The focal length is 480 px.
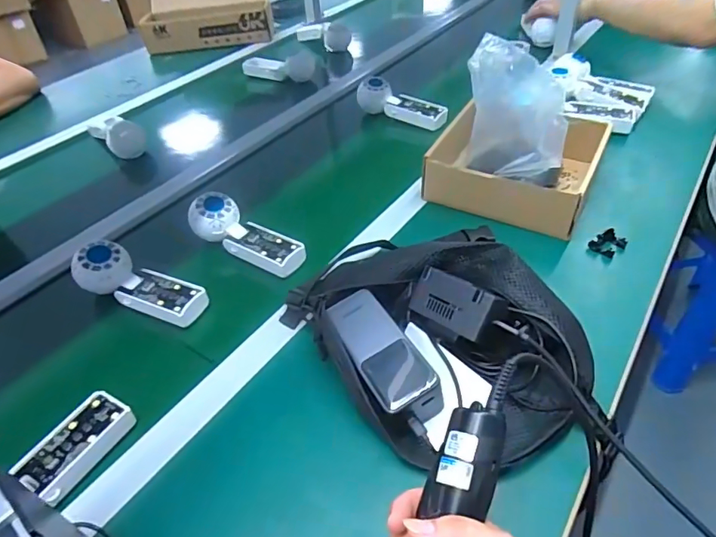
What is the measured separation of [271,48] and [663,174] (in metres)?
0.94

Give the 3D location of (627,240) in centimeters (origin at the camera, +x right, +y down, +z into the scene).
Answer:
(33.0, -3.5, 59.2)

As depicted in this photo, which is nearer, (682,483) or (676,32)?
(676,32)

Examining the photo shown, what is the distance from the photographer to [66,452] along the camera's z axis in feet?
1.38

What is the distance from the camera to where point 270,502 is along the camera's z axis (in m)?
0.41

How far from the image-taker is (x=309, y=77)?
1.05 m

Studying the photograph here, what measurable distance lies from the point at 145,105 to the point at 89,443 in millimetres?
836

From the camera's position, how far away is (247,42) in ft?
4.02

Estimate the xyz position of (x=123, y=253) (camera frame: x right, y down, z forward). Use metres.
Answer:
(-0.286, -0.018, 0.590)

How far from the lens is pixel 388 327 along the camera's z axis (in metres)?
0.45

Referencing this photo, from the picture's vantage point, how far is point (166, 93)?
1.10 meters

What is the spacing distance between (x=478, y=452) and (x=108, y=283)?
46.0cm

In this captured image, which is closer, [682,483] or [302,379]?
[302,379]

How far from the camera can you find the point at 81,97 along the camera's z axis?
46.86 inches

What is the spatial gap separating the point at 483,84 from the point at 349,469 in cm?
50.1

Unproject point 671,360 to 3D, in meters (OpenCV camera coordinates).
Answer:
(0.789, 0.233, 1.220)

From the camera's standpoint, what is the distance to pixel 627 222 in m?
0.61

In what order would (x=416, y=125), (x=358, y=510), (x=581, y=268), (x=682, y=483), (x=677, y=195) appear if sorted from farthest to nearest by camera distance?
(x=682, y=483) → (x=416, y=125) → (x=677, y=195) → (x=581, y=268) → (x=358, y=510)

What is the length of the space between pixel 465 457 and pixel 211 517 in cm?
21.7

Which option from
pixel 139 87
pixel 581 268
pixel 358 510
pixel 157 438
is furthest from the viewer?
pixel 139 87

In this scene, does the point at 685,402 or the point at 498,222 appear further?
the point at 685,402

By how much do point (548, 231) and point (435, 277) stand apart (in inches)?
9.30

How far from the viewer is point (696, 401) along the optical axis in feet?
4.54
